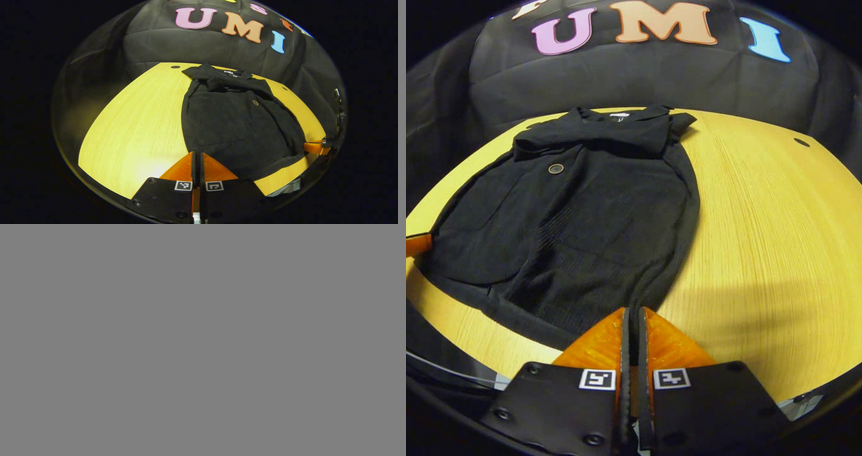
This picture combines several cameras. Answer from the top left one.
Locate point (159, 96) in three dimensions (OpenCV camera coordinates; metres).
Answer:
(-0.104, -0.052, 0.243)

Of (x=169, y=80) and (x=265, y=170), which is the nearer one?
(x=265, y=170)

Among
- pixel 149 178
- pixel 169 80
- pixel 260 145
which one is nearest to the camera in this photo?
pixel 149 178

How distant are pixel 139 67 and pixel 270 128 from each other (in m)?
0.899

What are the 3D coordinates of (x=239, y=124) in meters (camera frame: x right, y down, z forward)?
(0.080, 0.024, 0.183)

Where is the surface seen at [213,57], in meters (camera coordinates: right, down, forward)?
(0.108, -0.470, 0.613)

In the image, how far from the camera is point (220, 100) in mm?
238

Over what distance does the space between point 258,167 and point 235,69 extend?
2.594ft

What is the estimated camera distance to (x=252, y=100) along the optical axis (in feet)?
0.808

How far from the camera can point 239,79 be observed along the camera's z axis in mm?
297

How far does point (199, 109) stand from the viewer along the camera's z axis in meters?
0.209

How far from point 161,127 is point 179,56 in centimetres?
66.0

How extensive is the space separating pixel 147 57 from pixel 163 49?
0.465 feet

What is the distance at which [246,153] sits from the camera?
135 mm

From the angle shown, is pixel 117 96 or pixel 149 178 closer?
pixel 149 178

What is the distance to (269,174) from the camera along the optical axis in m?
0.099

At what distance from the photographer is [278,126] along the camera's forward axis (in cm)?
18.3

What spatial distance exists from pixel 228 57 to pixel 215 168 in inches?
31.07

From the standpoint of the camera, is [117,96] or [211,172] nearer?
[211,172]

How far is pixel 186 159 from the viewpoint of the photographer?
10.9 centimetres

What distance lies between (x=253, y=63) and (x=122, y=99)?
863mm

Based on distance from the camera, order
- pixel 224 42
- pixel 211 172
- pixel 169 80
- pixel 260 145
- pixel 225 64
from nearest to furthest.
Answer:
pixel 211 172, pixel 260 145, pixel 169 80, pixel 224 42, pixel 225 64

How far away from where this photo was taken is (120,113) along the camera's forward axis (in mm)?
175
